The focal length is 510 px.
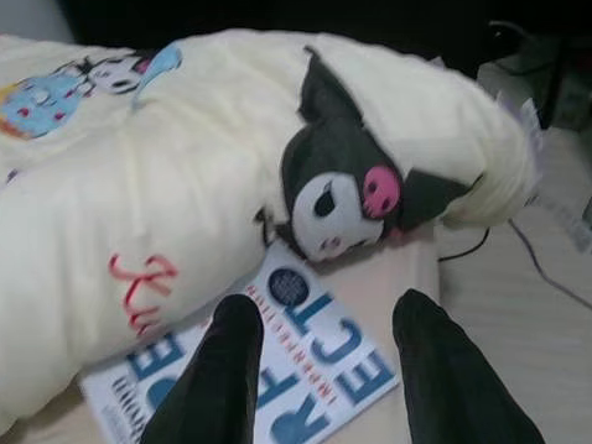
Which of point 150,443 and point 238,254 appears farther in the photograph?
point 238,254

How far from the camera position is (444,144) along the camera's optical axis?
15.90 inches

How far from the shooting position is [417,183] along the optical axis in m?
0.404

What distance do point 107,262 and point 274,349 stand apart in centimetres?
13.6

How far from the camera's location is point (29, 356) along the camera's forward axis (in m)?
0.310

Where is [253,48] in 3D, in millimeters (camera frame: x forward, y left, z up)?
(442, 37, 150)

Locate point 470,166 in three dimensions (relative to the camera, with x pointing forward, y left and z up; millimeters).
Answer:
(417, -142, 46)

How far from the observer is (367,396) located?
0.358 metres

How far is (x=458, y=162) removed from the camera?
0.411m

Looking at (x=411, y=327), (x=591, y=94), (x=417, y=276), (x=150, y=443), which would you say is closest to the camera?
(x=150, y=443)

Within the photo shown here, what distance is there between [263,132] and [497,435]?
1.052 ft

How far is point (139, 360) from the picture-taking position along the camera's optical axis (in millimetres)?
366

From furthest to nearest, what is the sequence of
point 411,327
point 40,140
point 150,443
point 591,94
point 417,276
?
point 591,94 → point 40,140 → point 417,276 → point 411,327 → point 150,443

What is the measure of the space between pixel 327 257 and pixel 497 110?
7.34 inches

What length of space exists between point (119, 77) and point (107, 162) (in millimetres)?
293

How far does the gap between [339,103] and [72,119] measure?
32.2 centimetres

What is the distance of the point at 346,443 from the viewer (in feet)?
1.136

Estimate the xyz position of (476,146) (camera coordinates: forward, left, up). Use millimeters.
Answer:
(414, -146, 61)

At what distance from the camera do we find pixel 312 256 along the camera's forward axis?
1.295ft

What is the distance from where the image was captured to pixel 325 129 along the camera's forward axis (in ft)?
1.244

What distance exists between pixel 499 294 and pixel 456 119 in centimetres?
62.3

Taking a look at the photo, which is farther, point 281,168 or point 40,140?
point 40,140
